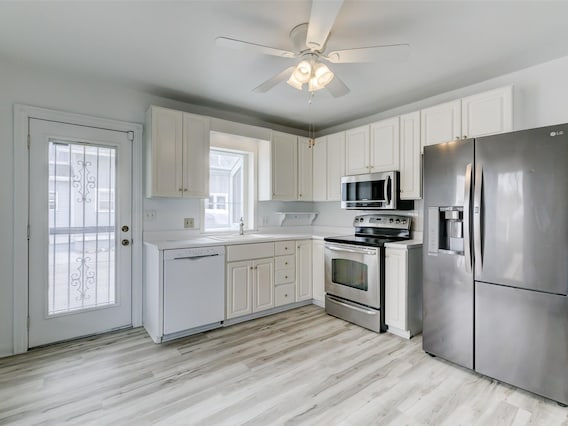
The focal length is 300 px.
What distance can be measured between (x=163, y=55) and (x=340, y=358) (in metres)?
2.89

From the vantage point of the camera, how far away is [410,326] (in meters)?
2.89

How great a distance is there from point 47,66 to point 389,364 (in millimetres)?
3854

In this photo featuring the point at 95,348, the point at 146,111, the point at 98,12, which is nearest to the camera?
the point at 98,12

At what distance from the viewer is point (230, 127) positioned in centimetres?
355

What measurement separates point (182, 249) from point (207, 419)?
1.49 metres

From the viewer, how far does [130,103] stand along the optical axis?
314 cm

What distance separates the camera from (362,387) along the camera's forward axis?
2.11 metres

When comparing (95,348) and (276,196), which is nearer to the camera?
(95,348)

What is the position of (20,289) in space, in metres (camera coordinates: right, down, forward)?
(-2.28, 0.66, 2.63)

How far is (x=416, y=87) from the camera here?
2995mm

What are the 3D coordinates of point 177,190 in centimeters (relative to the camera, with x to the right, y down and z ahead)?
(-111, -24, 316)

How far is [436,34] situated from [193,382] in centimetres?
302

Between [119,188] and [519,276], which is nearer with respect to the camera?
[519,276]

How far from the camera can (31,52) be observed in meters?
2.42

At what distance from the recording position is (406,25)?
1989 millimetres

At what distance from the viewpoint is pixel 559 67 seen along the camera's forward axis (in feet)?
8.03

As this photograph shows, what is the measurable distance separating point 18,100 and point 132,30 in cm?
139

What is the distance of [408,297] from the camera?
2.87 metres

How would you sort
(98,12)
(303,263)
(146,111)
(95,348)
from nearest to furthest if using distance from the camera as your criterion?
(98,12) → (95,348) → (146,111) → (303,263)

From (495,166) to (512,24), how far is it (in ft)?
3.06

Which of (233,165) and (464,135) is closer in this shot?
(464,135)

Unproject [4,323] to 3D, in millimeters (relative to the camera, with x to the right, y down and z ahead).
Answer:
(-2362, 935, 2567)
